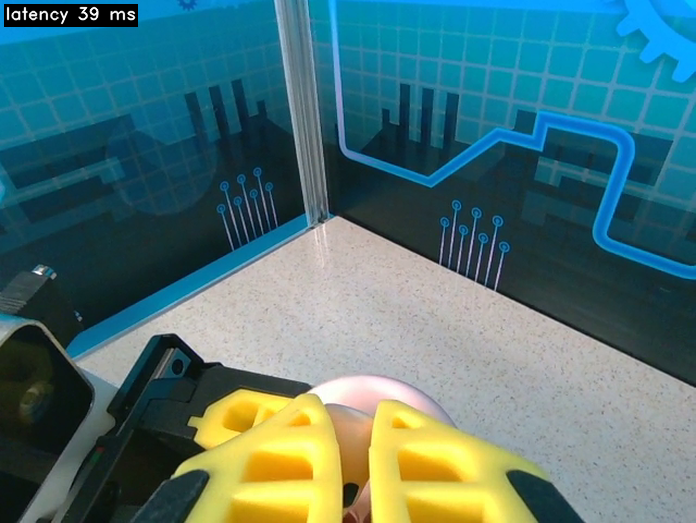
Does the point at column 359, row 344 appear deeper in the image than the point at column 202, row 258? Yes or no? no
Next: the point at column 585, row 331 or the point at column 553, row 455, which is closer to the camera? the point at column 553, row 455
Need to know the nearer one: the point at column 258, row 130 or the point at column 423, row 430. the point at column 423, row 430
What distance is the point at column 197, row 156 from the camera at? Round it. about 28 inches
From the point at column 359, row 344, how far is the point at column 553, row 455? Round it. about 11 inches
